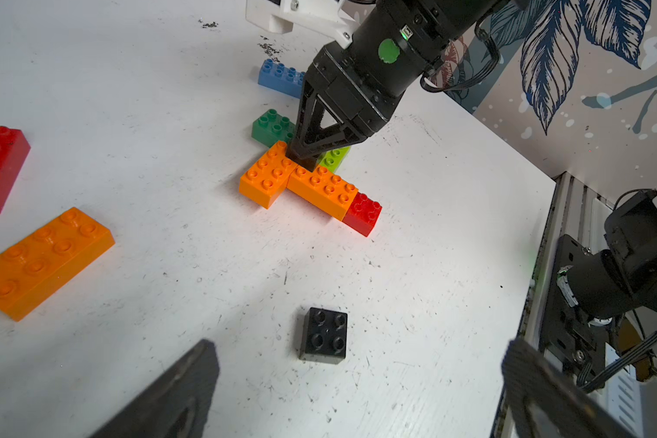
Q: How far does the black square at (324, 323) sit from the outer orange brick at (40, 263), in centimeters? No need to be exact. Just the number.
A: 19
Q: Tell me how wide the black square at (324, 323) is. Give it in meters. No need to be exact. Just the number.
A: 0.03
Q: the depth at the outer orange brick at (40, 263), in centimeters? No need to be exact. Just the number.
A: 18
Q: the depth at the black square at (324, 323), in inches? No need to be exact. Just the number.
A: 9
